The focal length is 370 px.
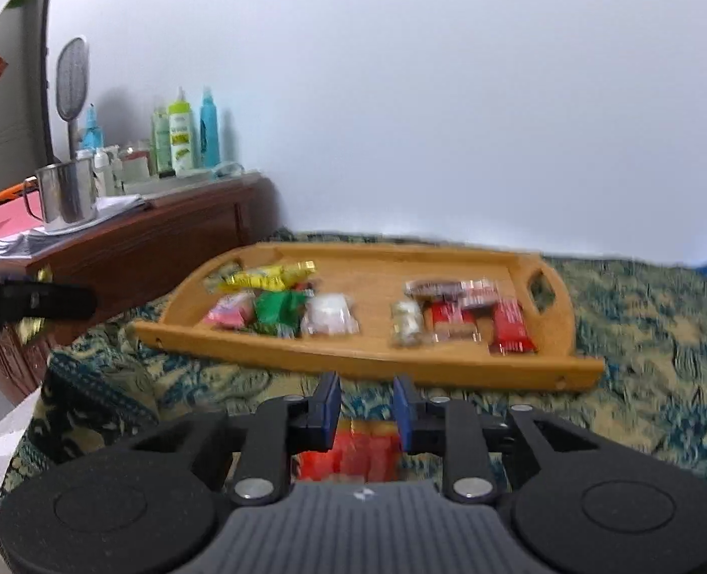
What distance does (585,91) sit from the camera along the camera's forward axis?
49.0cm

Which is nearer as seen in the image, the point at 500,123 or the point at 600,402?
the point at 600,402

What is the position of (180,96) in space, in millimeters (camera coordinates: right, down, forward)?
(-351, -383, 629)

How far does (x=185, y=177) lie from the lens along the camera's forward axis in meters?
0.546

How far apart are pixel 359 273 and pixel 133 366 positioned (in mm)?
272

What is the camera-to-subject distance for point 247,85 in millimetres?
702

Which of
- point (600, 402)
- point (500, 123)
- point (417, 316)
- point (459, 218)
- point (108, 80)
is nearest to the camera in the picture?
point (600, 402)

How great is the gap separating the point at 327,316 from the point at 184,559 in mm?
267

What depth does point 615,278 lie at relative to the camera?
1.384 ft

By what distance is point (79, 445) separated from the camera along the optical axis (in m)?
0.177

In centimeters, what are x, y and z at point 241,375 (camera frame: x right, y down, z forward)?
(-8.5, 6.6, 27.0)

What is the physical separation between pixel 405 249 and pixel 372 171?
0.277 metres

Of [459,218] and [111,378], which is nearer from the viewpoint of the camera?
[111,378]

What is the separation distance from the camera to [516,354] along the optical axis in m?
0.252

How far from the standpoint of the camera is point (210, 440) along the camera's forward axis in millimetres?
74

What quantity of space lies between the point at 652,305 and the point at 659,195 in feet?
1.071

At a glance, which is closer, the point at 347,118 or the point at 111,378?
the point at 111,378

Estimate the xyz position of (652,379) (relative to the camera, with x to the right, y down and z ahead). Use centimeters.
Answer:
(23.1, 7.1, 21.6)

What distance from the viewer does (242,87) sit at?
0.707 metres

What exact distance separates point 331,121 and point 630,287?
58.6 cm

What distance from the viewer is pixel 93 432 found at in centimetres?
18.5

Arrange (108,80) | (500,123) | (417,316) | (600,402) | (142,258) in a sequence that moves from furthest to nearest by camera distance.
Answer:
(108,80) → (500,123) → (142,258) → (417,316) → (600,402)

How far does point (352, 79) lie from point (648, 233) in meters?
0.626
